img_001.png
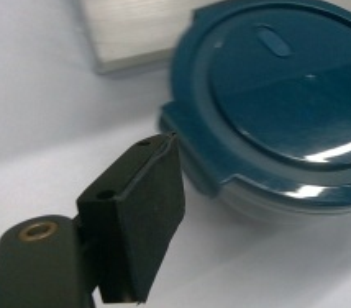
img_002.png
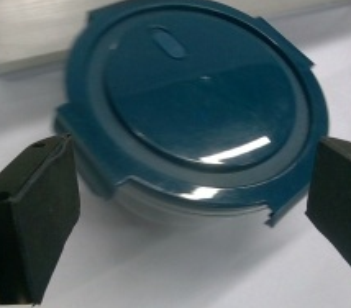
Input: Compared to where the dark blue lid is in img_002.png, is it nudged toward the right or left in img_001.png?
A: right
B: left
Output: A
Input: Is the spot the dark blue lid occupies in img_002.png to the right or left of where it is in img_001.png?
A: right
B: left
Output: B
